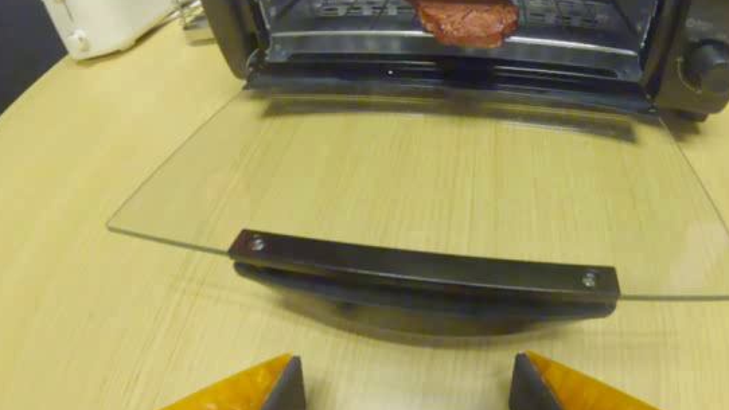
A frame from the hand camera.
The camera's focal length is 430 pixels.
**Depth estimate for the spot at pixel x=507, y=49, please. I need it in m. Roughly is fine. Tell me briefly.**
The camera sees the spot at pixel x=507, y=49 at a depth of 0.24 m.

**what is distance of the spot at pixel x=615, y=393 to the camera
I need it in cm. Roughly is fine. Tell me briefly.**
From the viewpoint of this photo, the spot at pixel x=615, y=393 is 10 cm away.

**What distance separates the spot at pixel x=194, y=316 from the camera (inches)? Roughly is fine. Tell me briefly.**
In this image, the depth of the spot at pixel x=194, y=316 is roughly 7 in.

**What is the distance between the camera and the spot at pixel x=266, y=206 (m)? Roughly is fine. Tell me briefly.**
The camera sees the spot at pixel x=266, y=206 at a depth of 0.23 m.

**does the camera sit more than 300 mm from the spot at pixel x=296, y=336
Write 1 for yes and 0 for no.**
0

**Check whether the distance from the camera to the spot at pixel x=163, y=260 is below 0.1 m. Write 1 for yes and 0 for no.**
0

